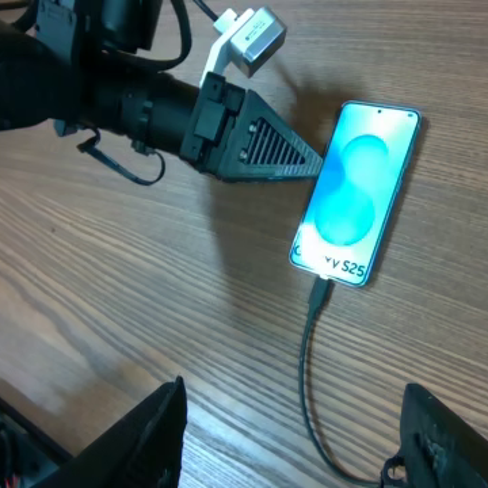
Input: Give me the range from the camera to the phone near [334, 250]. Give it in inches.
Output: 14 in
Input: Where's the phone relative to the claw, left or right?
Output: right
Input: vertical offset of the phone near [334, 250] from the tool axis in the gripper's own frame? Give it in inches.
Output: down 3 in
